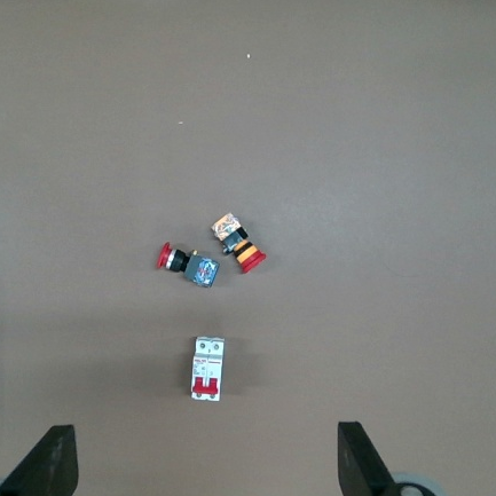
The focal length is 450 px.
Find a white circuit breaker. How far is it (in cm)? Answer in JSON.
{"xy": [206, 369], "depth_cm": 54.3}
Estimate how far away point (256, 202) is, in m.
0.60
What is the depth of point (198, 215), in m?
0.60
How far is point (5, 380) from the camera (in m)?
0.61
